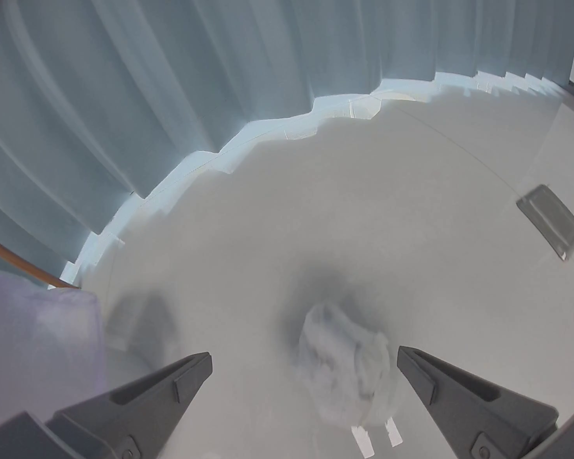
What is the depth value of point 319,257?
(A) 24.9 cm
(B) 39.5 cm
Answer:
A
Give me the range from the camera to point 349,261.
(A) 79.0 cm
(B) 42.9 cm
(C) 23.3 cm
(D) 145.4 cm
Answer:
C
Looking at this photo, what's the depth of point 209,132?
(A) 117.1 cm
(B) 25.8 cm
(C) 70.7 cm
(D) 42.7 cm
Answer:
D
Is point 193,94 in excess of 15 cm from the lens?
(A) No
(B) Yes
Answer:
B
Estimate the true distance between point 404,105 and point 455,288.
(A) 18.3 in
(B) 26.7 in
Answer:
A
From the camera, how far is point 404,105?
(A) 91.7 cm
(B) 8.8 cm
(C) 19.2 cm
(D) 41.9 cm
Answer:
D
